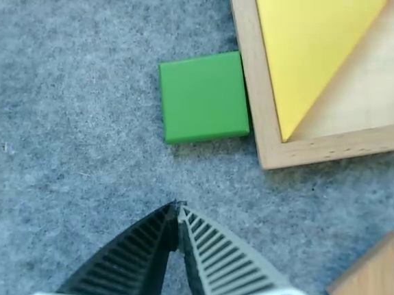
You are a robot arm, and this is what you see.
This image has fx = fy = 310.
(1) Before I do anything, I need to know how wide the green square located at (204,96) is.
[A] 3 centimetres [B] 12 centimetres [C] 6 centimetres
Solution: [A] 3 centimetres
(2) How far from the camera would you say the green square located at (204,96) is?
[A] 12 centimetres [B] 17 centimetres [C] 9 centimetres
Solution: [A] 12 centimetres
